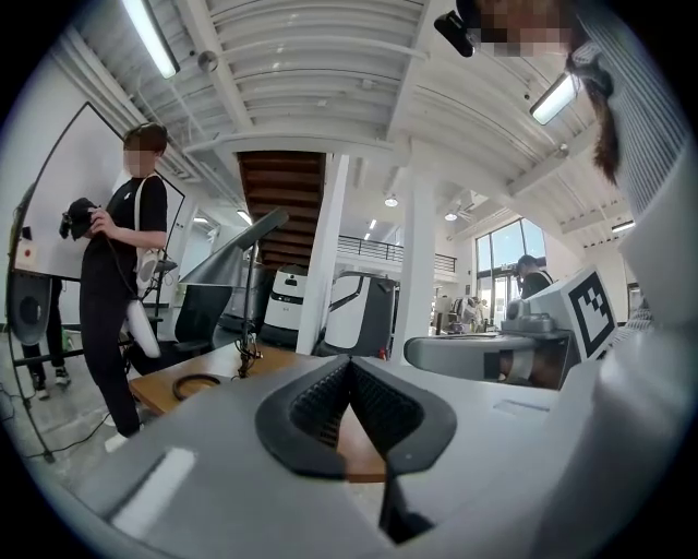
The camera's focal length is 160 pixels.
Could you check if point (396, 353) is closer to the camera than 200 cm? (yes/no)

Yes

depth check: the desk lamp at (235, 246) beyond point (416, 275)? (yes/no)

No

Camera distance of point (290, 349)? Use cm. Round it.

~195 cm

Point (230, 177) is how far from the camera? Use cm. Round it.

~223 cm

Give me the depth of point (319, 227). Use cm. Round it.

~155 cm

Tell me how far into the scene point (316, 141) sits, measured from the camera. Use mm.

~1516 mm

